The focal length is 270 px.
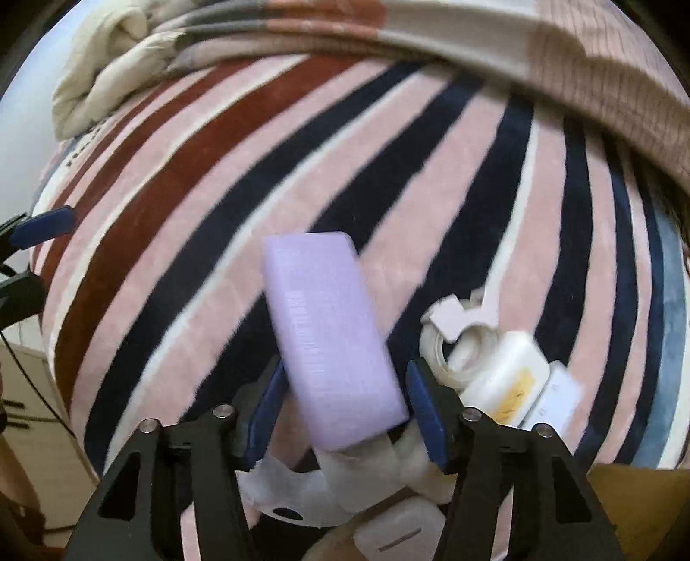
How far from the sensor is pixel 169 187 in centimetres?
17.0

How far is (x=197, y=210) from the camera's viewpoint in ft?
0.518

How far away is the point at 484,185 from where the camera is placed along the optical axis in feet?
0.490

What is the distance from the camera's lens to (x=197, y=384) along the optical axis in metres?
0.122

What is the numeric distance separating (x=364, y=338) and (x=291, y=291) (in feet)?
0.111

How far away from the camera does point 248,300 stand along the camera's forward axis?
135mm

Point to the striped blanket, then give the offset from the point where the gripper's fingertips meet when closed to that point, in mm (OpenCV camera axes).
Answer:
[301,181], offset (-28, -109, 29)

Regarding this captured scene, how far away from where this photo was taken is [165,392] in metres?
0.121

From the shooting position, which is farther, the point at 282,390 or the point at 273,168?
the point at 273,168

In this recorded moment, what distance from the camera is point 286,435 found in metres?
0.112

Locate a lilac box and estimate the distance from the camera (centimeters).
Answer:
(329, 337), 9.9 centimeters

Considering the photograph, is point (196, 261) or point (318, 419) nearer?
point (318, 419)

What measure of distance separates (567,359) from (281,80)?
34.9 centimetres

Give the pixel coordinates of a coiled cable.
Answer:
[456, 340]

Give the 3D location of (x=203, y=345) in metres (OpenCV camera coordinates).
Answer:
(-0.077, 0.028, 0.129)

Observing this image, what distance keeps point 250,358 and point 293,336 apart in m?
0.044

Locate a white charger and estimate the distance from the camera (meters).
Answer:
(504, 375), 0.093 meters

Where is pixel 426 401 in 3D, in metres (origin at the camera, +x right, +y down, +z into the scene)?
(0.030, 0.038, 0.087)

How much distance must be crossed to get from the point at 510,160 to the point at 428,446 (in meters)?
0.202

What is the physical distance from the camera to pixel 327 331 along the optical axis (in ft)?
0.327

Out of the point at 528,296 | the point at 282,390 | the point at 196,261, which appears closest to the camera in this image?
the point at 282,390
